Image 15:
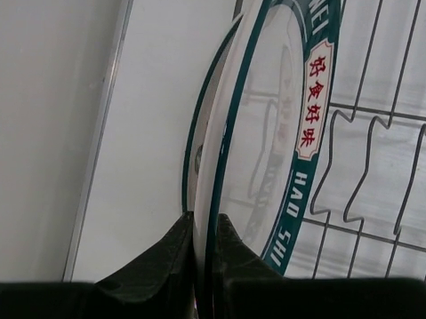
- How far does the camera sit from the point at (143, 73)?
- I'd say 408 mm.
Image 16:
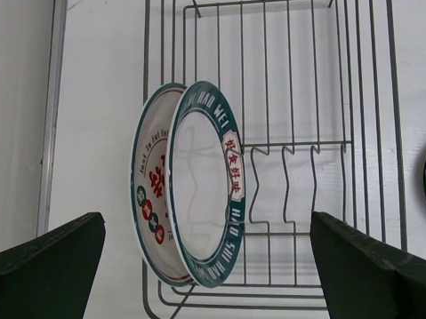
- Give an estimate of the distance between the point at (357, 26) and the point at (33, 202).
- It comes to 507 mm.
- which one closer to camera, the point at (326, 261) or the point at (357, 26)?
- The point at (326, 261), I think.
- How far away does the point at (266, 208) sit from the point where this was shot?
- The point at (266, 208) sits about 439 mm away.
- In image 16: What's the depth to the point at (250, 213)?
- 437 mm from the camera.
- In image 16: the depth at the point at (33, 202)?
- Depth: 501 mm.
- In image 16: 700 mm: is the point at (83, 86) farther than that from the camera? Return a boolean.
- false
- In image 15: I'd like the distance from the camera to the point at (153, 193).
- Close to 399 mm.
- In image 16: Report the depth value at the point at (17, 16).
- Around 495 mm.
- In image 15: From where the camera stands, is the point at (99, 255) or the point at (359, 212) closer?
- The point at (359, 212) is closer.
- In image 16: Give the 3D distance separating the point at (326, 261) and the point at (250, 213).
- I'd say 313 mm.
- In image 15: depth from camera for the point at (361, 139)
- 329 mm, roughly.
